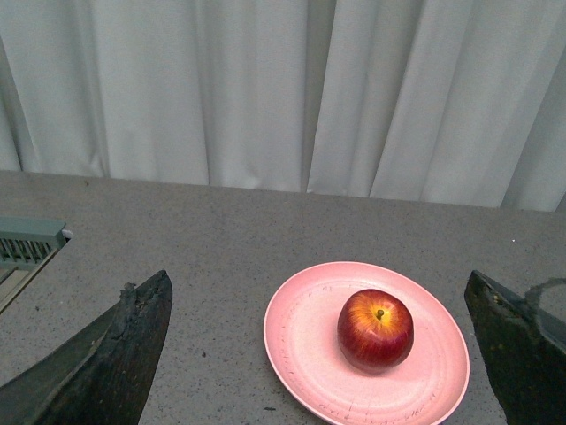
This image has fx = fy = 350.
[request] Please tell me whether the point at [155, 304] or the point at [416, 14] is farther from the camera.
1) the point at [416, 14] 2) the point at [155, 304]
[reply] 1
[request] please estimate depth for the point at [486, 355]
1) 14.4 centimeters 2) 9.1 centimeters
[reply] 2
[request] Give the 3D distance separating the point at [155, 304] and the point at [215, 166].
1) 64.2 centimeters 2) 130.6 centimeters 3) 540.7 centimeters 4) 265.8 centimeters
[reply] 1
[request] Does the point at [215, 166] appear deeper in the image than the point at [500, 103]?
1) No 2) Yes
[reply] 2
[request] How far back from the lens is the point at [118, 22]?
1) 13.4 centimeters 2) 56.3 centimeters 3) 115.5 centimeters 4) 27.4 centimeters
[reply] 2
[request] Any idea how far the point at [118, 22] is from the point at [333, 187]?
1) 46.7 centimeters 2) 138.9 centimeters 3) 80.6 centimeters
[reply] 1
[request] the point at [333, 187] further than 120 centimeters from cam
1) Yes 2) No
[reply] 2
